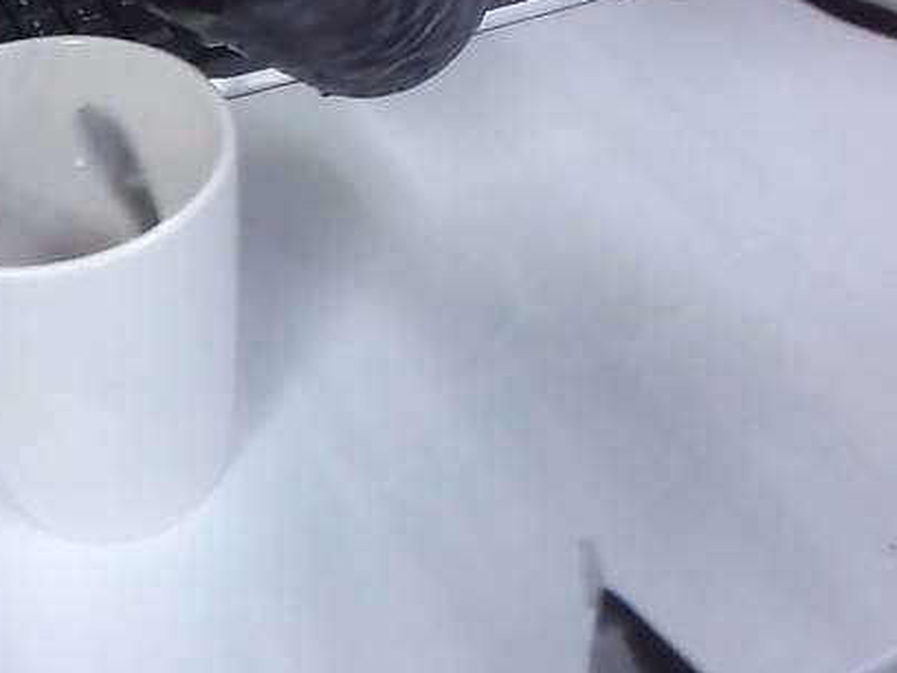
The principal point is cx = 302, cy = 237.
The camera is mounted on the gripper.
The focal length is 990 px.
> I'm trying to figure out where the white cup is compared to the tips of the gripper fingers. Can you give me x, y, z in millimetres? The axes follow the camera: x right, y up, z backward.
(-39, 19, -116)
